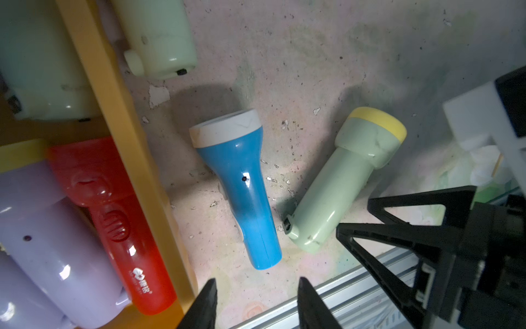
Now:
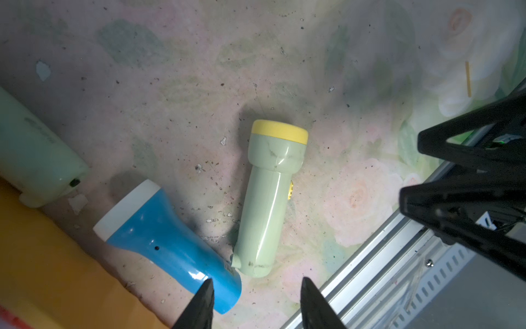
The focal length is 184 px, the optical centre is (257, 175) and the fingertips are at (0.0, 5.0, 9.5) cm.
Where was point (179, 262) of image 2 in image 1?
[253, 203]
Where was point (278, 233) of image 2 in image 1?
[338, 219]
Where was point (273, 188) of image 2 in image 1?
[354, 175]
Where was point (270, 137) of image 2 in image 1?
[380, 128]
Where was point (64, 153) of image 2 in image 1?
[186, 35]
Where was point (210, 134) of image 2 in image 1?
[309, 97]
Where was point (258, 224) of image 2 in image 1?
[329, 203]
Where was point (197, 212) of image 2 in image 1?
[263, 165]
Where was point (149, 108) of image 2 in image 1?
[271, 39]
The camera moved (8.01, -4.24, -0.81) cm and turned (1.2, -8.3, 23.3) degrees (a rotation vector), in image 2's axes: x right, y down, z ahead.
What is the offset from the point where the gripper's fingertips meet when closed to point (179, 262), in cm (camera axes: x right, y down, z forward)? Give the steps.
Same point in image 1: (253, 203)
Lens distortion: small
Corrected for the turn = (253, 203) rotated by (-1.2, 8.3, -23.3) degrees = (291, 201)
Disparity in x = 291 - 179 = 112 px
Pixels from centre = 291 - 257 = 34 px
Depth = (focal length · move right - pixels from centre · move ahead) / disparity = (184 · 8.01 - 34 · (-0.81)) / 112 = (1473.84 - (-27.54)) / 112 = 1501.38 / 112 = 13.4 cm
Right of the camera ≈ -5.7 cm
Down from the camera ≈ 5.9 cm
From the fingertips = (right, down, depth) - fingertips = (-5.7, 5.9, 13.4) - (0.0, 5.0, 9.5) = (-5.7, 0.9, 3.9) cm
Would closing now pinch that exact spot? no
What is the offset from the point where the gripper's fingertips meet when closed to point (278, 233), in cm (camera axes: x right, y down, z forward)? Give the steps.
Same point in image 1: (338, 219)
Lens distortion: small
Corrected for the turn = (338, 219) rotated by (-1.2, 8.3, -23.3) degrees = (385, 182)
Disparity in x = 385 - 278 = 107 px
Pixels from centre = 385 - 257 = 128 px
Depth = (focal length · move right - pixels from centre · move ahead) / disparity = (184 · 8.01 - 128 · (-0.81)) / 107 = (1473.84 - (-103.68)) / 107 = 1577.52 / 107 = 14.7 cm
Right of the camera ≈ 1.7 cm
Down from the camera ≈ 4.3 cm
From the fingertips = (right, down, depth) - fingertips = (1.7, 4.3, 14.7) - (0.0, 5.0, 9.5) = (1.7, -0.7, 5.2) cm
Would closing now pinch that exact spot? no
